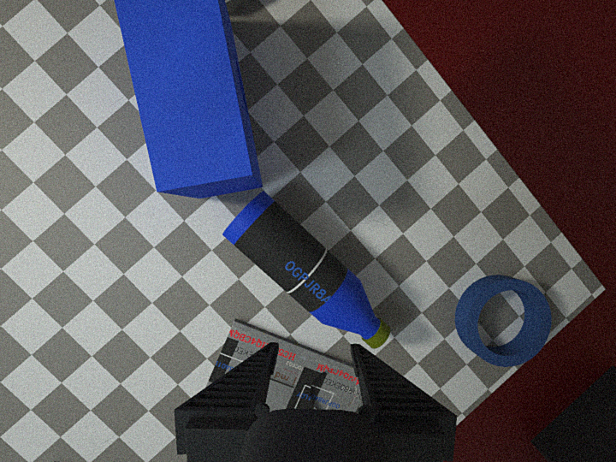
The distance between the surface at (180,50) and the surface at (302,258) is 189 mm.
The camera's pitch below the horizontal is 84 deg.
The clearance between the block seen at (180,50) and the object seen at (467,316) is 267 mm.
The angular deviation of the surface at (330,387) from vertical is 90 deg.
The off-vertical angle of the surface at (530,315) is 0 deg.
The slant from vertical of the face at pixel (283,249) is 85 deg.
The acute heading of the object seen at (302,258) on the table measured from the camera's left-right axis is 43 deg.
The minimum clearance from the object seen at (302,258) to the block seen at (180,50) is 7 mm.
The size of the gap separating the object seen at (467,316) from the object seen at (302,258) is 91 mm.
